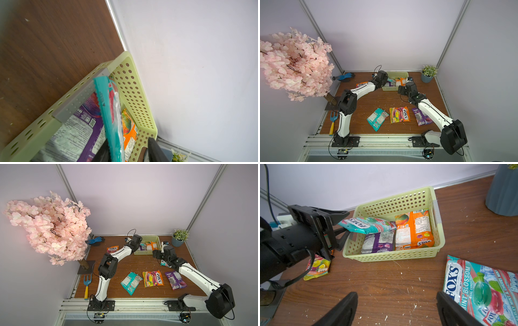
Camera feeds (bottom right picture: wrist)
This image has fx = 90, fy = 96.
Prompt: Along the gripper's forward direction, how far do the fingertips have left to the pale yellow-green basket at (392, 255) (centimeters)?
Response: 16.3 centimeters

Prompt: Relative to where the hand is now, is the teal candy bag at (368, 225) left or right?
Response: Left

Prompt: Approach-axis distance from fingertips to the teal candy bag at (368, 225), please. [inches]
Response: 9.6 inches

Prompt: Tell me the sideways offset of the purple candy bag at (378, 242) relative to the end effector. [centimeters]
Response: Left 4.8 centimeters

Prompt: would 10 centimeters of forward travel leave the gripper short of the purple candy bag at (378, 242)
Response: Yes

